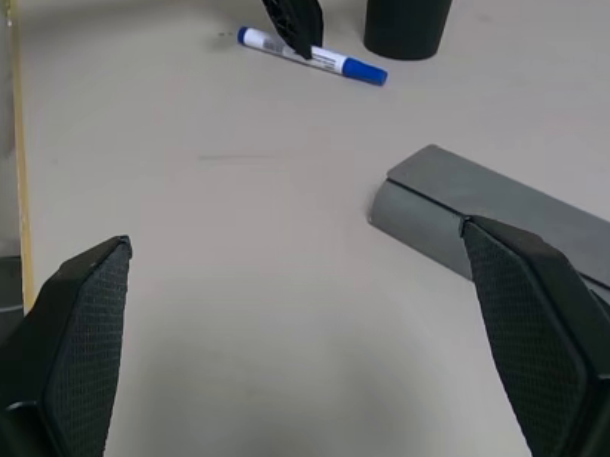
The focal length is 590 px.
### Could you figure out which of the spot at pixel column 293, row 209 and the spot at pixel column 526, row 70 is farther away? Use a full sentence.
In this photo, of the spot at pixel column 293, row 209 and the spot at pixel column 526, row 70, the more distant one is the spot at pixel column 526, row 70.

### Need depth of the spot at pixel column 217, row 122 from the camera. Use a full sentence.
The z-distance from the camera to the spot at pixel column 217, row 122 is 14.3 in.

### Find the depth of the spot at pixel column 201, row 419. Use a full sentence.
The depth of the spot at pixel column 201, row 419 is 8.4 in.

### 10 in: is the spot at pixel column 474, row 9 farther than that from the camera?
yes

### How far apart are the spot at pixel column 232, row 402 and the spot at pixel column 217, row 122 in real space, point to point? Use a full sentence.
The vector from the spot at pixel column 232, row 402 to the spot at pixel column 217, row 122 has a length of 7.8 in.

